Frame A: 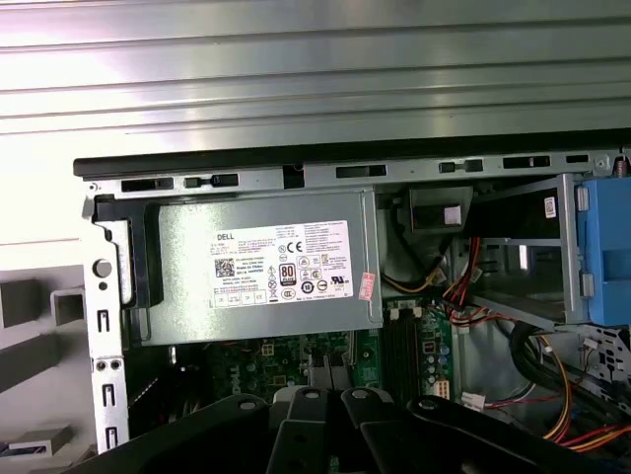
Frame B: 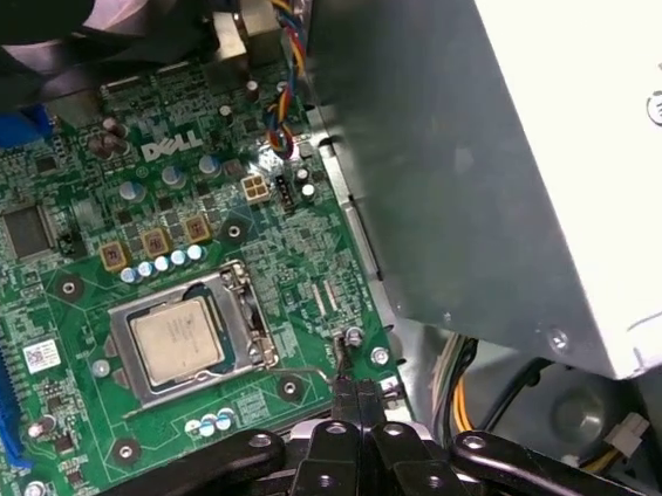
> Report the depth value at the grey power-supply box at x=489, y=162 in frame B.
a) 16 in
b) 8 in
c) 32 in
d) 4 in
d) 4 in
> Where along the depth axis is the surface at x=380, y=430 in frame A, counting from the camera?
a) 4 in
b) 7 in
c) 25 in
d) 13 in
a) 4 in
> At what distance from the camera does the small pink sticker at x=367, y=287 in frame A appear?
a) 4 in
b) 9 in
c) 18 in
b) 9 in
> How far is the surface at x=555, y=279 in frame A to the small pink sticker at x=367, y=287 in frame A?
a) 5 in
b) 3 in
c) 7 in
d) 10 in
d) 10 in
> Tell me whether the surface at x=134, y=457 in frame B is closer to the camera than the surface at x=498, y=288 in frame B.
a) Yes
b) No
b) No
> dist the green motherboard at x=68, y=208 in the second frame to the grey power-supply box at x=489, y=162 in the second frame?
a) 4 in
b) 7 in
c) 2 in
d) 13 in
b) 7 in
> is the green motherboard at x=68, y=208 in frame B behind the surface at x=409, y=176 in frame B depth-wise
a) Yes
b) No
a) Yes
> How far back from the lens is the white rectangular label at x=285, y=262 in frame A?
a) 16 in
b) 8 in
b) 8 in
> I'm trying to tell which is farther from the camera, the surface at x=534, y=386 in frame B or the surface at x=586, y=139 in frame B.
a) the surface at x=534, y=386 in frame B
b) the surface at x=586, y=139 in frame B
a) the surface at x=534, y=386 in frame B
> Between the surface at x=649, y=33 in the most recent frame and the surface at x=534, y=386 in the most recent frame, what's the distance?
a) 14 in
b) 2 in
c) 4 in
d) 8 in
d) 8 in
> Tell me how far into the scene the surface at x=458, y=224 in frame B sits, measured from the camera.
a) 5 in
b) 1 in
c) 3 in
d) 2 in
a) 5 in
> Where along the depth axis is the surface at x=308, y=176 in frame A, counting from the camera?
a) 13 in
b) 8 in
b) 8 in
